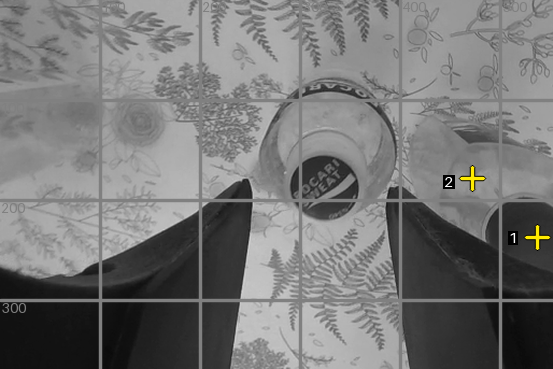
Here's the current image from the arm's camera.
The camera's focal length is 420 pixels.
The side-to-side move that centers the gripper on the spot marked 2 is 66 mm right.
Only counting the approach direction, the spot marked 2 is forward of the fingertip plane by 23 mm.
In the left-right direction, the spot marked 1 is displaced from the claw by 77 mm right.
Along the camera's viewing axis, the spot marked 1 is 148 mm out.
